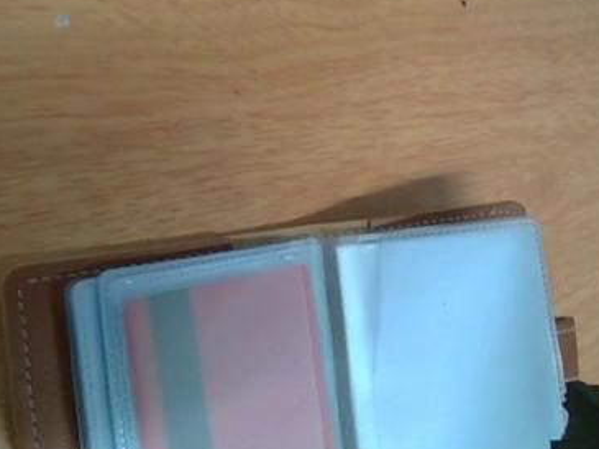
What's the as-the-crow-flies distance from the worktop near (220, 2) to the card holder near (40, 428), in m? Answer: approximately 0.115 metres
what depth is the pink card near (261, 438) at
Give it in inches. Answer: approximately 6.3 inches
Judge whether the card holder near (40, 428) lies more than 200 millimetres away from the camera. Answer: no
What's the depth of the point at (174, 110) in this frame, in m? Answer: approximately 0.161 metres
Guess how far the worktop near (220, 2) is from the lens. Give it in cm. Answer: approximately 17.0 centimetres
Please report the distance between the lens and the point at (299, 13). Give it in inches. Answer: approximately 7.3 inches
